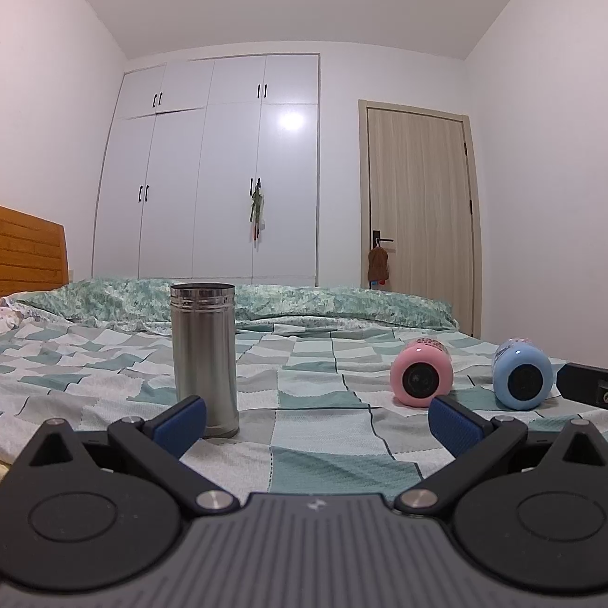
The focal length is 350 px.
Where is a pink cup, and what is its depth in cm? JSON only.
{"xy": [422, 368], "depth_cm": 41.3}
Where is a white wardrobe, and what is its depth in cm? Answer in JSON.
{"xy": [201, 129], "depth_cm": 230.3}
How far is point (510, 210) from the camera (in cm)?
207.1
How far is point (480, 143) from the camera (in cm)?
235.8
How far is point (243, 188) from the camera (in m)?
2.338
